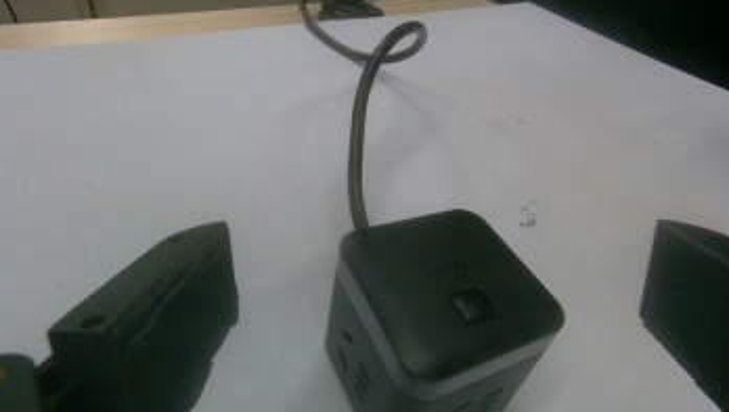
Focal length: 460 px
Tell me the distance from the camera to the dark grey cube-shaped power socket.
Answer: 0.133 meters
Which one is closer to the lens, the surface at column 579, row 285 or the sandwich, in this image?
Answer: Not in frame
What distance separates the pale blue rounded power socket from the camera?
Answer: Can't see any pale blue rounded power socket
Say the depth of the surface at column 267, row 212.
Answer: 0.246 meters
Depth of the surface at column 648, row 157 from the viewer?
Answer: 0.356 meters
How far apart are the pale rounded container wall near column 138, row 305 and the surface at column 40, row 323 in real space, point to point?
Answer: Can't see any pale rounded container wall
